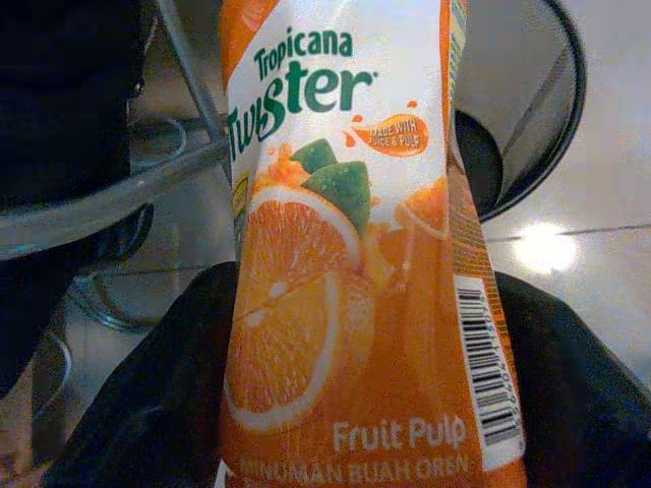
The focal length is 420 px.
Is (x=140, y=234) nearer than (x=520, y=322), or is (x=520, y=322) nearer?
(x=520, y=322)

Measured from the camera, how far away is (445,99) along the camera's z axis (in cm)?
7.4

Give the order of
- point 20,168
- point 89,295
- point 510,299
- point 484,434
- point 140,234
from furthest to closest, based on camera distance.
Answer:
point 89,295 > point 140,234 > point 20,168 > point 510,299 > point 484,434

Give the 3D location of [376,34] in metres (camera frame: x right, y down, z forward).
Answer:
(0.009, -0.039, 0.076)

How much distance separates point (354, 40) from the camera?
0.075 m

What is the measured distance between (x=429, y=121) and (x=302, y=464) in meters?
0.059

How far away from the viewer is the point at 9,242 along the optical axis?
0.590 feet

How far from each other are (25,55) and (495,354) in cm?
23.7

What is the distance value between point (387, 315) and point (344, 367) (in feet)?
0.033

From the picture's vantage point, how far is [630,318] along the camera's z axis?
525mm

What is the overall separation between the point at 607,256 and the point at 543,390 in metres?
0.571

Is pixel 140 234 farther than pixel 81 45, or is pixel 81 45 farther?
pixel 140 234

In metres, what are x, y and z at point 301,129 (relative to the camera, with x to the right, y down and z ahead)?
(-0.005, -0.020, 0.074)

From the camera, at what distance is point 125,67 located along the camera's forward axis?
239 mm

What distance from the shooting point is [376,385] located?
0.199 feet

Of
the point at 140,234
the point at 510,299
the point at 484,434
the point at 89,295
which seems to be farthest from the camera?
the point at 89,295

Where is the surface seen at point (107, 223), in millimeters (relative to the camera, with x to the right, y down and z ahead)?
(-130, -12, 241)

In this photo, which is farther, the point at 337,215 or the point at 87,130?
the point at 87,130

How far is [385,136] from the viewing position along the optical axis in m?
0.072

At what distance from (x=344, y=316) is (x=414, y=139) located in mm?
33

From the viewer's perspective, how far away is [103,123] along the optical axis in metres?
0.229

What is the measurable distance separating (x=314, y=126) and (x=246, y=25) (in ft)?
0.106

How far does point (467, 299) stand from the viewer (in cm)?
6.8
